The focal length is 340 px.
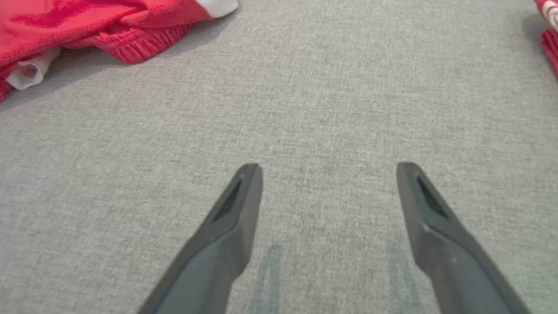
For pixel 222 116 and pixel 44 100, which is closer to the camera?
pixel 222 116

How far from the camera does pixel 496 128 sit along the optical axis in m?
0.149

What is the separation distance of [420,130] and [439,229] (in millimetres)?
96

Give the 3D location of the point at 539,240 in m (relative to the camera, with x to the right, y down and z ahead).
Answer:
(0.102, 0.033, 0.118)

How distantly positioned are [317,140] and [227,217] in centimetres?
8.6

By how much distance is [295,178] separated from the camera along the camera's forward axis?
0.502 feet

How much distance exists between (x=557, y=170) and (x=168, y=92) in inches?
7.93

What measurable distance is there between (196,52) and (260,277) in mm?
150

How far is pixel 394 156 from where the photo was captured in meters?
0.150

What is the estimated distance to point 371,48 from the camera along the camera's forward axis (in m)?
0.201

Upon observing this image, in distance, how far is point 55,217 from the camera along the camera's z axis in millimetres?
165

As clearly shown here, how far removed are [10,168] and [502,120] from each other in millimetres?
246

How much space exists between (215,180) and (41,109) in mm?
125

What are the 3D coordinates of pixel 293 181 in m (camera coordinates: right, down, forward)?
(0.007, 0.011, 0.152)

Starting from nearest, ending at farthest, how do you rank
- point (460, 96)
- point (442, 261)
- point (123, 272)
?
1. point (442, 261)
2. point (123, 272)
3. point (460, 96)

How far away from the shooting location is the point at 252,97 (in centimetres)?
18.8

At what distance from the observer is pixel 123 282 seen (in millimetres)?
142

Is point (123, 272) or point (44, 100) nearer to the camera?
point (123, 272)

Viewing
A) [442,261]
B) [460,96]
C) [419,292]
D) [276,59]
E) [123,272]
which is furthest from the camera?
[276,59]

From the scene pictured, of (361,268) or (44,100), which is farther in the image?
(44,100)

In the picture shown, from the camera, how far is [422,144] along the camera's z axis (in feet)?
0.496

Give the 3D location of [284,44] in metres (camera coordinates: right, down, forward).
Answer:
(0.004, -0.071, 0.215)

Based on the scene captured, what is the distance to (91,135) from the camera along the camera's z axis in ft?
0.625
